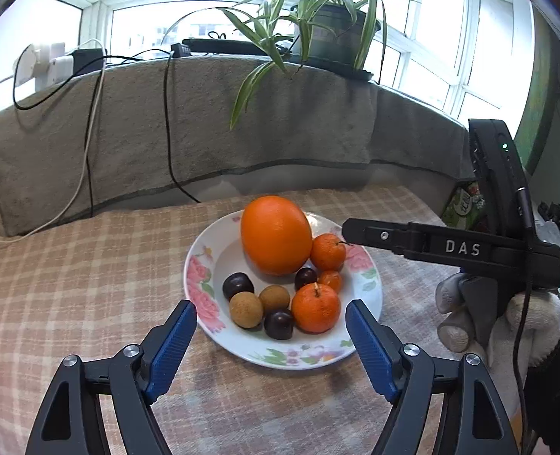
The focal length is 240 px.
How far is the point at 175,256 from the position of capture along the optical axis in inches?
9.10

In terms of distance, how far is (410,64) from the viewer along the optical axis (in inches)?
41.48

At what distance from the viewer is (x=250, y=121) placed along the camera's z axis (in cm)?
29.0

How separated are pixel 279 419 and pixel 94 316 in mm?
186

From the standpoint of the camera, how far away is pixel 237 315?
6.36 inches

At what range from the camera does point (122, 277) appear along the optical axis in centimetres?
19.6

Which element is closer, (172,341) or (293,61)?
(172,341)

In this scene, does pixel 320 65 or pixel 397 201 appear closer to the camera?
pixel 320 65

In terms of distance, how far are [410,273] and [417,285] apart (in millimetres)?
20

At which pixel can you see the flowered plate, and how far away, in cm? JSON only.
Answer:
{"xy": [199, 287], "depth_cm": 17.8}

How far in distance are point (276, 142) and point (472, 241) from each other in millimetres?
289

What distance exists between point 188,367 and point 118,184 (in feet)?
0.827

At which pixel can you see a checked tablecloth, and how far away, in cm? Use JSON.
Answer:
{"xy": [85, 284], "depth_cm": 17.7}

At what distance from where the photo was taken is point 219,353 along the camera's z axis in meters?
0.163

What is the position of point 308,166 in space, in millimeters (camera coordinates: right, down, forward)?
(48, -102, 378)

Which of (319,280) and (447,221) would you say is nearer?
(319,280)

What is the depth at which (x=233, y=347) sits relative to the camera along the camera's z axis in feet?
0.457

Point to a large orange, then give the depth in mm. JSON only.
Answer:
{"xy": [276, 235], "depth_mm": 196}

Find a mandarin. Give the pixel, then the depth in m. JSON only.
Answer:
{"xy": [327, 251], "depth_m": 0.214}

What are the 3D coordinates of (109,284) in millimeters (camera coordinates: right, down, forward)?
(-173, 56, 187)

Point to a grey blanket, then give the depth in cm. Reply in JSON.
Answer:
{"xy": [199, 139], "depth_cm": 27.7}

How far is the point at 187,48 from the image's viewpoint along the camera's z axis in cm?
21.8

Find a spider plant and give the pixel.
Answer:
[305, 35]
